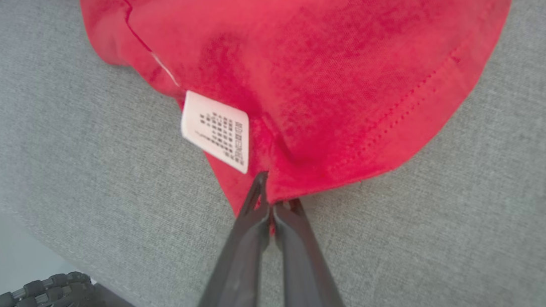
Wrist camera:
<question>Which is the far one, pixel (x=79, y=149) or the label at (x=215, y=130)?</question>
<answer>pixel (x=79, y=149)</answer>
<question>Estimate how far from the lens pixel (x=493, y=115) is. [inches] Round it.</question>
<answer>4 inches</answer>
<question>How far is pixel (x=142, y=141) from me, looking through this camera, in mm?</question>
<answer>128 millimetres</answer>
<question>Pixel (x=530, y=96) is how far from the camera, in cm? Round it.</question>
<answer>10 centimetres</answer>
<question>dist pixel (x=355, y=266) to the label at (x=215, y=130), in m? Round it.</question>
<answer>0.08 metres</answer>
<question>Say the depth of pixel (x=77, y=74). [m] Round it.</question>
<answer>0.14 metres</answer>
